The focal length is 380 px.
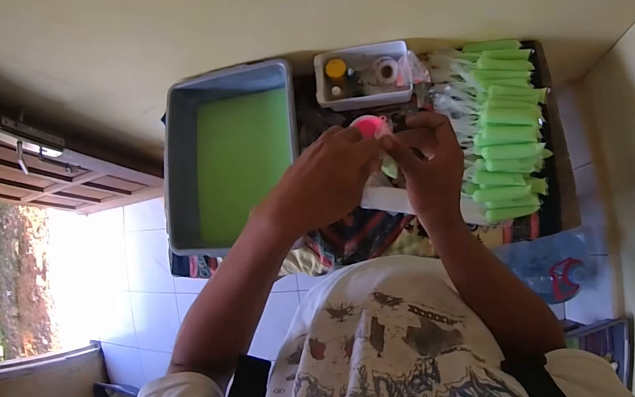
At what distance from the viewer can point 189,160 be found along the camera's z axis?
0.873m

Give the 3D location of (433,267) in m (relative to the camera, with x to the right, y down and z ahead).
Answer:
(0.158, 0.099, 0.504)

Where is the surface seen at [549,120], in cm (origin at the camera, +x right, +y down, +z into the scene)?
(52.4, -16.4, 73.2)

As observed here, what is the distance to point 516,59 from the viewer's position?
2.365 ft

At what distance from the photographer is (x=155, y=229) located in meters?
1.652

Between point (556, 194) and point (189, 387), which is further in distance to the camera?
point (556, 194)

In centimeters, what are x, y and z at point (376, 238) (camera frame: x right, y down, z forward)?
(12.4, 8.7, 80.4)

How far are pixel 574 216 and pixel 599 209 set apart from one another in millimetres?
449

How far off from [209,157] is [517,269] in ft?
3.324

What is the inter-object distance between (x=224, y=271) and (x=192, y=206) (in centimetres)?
53.0

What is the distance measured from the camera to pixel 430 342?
0.375m

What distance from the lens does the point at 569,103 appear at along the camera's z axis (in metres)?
1.062

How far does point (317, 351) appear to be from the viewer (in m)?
0.353

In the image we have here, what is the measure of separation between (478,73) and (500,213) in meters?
0.297

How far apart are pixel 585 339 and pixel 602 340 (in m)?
0.072

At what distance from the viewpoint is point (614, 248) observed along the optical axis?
0.930 m

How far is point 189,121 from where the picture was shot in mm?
862

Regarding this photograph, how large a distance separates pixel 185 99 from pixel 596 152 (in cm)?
120.7

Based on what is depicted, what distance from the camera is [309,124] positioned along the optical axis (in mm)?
873
